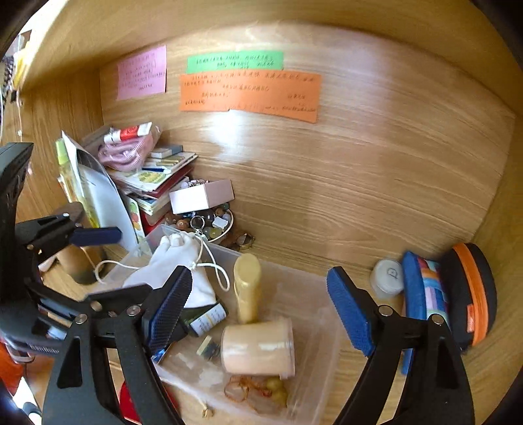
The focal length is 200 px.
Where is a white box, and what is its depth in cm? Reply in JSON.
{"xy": [201, 196], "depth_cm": 25.9}
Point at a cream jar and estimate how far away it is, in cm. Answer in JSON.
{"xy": [258, 350], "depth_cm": 15.3}
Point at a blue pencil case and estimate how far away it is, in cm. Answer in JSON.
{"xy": [422, 294], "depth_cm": 18.5}
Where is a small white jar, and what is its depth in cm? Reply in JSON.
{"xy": [387, 276], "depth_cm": 25.6}
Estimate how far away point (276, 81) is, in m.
0.208
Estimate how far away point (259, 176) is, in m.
0.295
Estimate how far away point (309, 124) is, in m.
0.227
